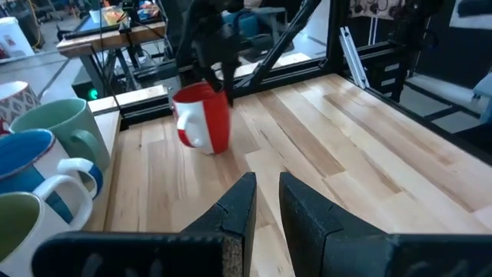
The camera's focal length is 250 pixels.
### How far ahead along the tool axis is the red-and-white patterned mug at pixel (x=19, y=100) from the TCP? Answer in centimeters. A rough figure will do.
27 cm.

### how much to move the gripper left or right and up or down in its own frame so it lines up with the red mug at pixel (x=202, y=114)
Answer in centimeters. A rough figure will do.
Left: 8 cm, down: 4 cm.

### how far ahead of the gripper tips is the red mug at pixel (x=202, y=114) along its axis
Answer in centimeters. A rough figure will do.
28 cm.

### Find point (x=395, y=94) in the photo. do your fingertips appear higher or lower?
Lower.

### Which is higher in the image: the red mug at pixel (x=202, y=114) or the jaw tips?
The red mug at pixel (x=202, y=114).

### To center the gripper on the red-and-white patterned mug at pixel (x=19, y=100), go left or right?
Left.

